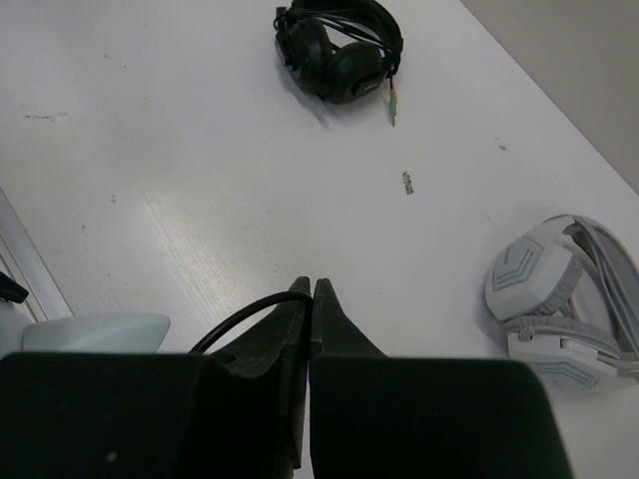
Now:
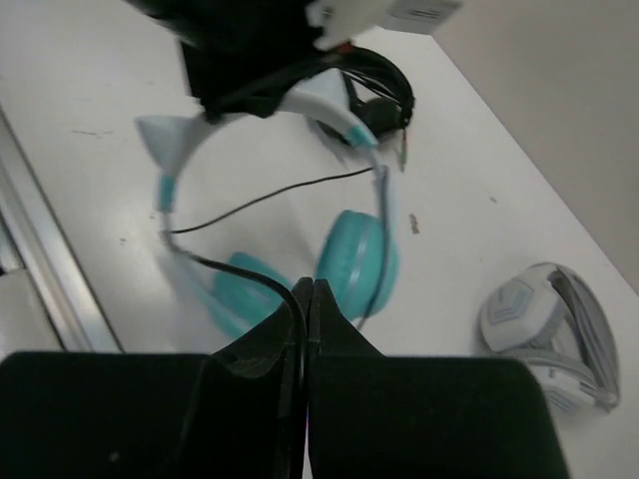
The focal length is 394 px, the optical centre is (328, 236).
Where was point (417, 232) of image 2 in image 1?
[412, 191]
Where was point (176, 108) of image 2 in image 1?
[135, 80]
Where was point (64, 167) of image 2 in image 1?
[18, 156]
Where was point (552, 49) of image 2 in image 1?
out of view
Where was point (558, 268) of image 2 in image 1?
[576, 221]
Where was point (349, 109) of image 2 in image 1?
[321, 57]
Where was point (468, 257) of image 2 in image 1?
[473, 215]
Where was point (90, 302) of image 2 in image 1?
[53, 296]
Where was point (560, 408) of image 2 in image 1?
[576, 380]
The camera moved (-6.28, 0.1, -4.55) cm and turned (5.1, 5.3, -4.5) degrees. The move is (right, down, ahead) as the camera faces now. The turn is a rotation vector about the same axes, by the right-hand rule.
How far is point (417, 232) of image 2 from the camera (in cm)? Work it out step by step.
Match in image 1: (412, 191)
Lens distortion: small
Without the rotation = (412, 191) rotated by (-5.1, -5.3, 4.5) degrees = (376, 232)
Disparity in x = 376 − 417 = -41 px
Pixels from centre = 376 − 328 = 48 px
Depth = (focal length × move right − pixels from centre × move ahead) ÷ disparity = (394 × (-6.28) − 48 × (-4.55)) ÷ (-41) = (-2474.32 − (-218.4)) ÷ (-41) = -2255.92 ÷ (-41) = 55.0 cm
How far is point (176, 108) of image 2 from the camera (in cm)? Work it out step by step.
Match in image 1: (135, 80)
Lens distortion: small
Without the rotation = (135, 80) rotated by (-5.1, -5.3, 4.5) degrees = (107, 97)
Disparity in x = 107 − 176 = -69 px
Pixels from centre = 107 − 328 = -221 px
Depth = (focal length × move right − pixels from centre × move ahead) ÷ disparity = (394 × (-6.28) − (-221) × (-4.55)) ÷ (-69) = (-2474.32 − 1005.55) ÷ (-69) = -3479.87 ÷ (-69) = 50.4 cm
